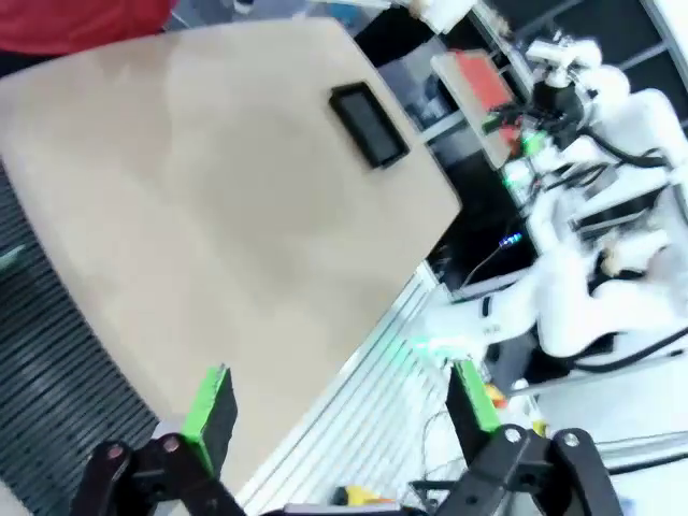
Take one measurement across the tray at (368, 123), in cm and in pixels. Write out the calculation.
Real size: about 19.0 cm
Edges: (342, 85), (393, 163)
Apparent size = sqrt((393 - 342)^2 + (163 - 85)^2) = 93 px
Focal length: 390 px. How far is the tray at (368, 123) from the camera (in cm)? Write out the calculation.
Distance = focal length * real size / apparent size = 390 * 19.0 / 93 = 79.7 cm
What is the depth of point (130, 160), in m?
0.424
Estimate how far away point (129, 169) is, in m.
0.420
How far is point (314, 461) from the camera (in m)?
0.633
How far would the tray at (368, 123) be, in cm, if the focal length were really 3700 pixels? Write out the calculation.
Distance = focal length * real size / apparent size = 3700 * 19.0 / 93 = 755.9 cm
